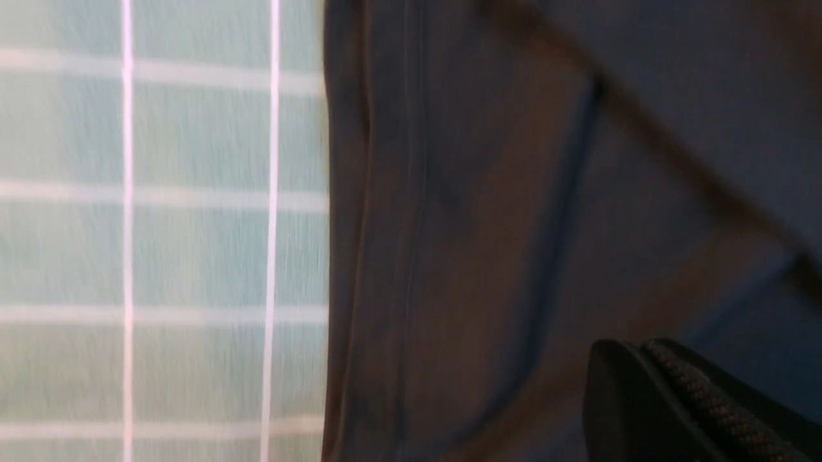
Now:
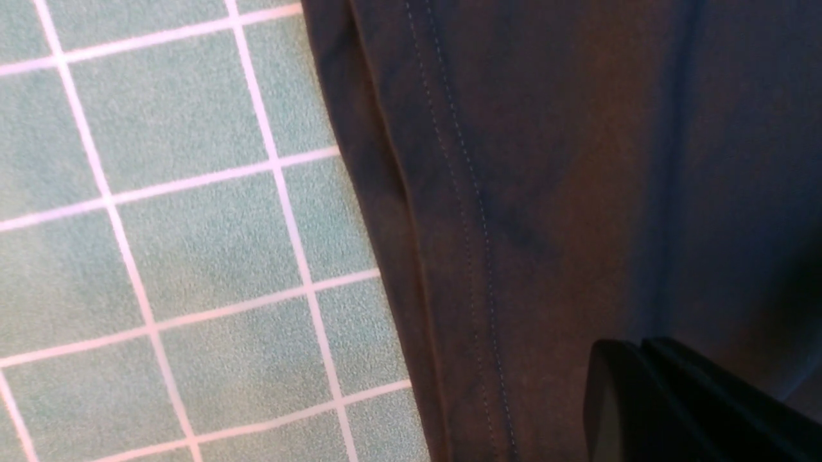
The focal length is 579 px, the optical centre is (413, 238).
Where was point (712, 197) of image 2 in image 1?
[605, 228]
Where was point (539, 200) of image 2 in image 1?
[476, 192]
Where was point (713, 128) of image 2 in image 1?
[615, 175]
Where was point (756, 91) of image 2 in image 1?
[650, 156]
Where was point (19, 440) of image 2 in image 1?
out of view
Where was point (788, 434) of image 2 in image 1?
on the gripper
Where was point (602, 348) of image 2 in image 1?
on the gripper
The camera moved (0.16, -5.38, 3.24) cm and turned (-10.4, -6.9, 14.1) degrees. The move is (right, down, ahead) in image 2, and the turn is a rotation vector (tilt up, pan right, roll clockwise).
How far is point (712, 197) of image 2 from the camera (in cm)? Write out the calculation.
In image 1: (605, 228)
Lens distortion: small
Without the rotation = (605, 228) rotated by (10.4, 6.9, -14.1) degrees = (670, 59)
Shift in y = 59 - 197 = -138 px
Pixels from centre = 59 - 238 = -179 px
Depth = (focal length * move down - pixels from centre * move ahead) / shift = (579 * (-5.38) - (-179) * 3.24) / (-138) = (-3115.02 - (-579.96)) / (-138) = -2535.06 / (-138) = 18.4 cm
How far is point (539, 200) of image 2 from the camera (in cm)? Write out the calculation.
In image 1: (476, 192)
Lens distortion: small
Without the rotation = (476, 192) rotated by (10.4, 6.9, -14.1) degrees = (523, 59)
Shift in y = 59 - 200 = -141 px
Pixels from centre = 59 - 238 = -179 px
Depth = (focal length * move down - pixels from centre * move ahead) / shift = (579 * (-5.38) - (-179) * 3.24) / (-141) = (-3115.02 - (-579.96)) / (-141) = -2535.06 / (-141) = 18.0 cm
